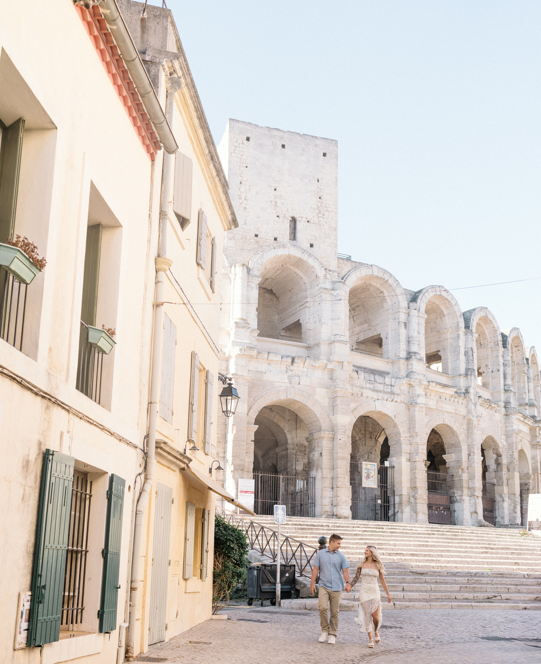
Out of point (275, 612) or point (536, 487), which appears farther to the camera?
point (536, 487)

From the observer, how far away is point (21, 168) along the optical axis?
561 centimetres

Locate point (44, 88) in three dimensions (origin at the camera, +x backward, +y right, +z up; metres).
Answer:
(-5.46, -1.70, 1.83)

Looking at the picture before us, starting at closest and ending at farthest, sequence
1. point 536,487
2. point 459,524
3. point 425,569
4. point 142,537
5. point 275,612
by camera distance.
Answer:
point 142,537, point 275,612, point 425,569, point 459,524, point 536,487

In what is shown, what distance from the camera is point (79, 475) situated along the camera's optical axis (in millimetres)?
6625

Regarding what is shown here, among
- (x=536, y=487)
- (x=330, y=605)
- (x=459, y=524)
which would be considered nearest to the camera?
(x=330, y=605)

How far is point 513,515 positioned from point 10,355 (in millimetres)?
29546

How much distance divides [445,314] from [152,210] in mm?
23281

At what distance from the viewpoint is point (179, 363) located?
1012 centimetres

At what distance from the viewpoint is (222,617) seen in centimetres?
1212

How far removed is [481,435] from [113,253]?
25143mm

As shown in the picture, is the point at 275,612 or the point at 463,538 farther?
the point at 463,538

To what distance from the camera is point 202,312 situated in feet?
39.3

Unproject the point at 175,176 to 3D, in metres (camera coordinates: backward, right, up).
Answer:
(-9.88, -1.29, 2.12)

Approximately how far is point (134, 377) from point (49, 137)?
10.0 feet

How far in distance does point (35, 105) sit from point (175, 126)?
4.80 m

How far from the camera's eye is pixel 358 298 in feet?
98.5

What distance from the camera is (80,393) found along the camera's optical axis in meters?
6.19

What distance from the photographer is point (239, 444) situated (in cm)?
2297

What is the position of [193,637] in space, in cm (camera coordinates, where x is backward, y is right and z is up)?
(-948, -101, -399)

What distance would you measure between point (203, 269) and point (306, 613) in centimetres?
662

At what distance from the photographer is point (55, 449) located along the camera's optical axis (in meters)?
5.61

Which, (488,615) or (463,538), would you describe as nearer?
(488,615)
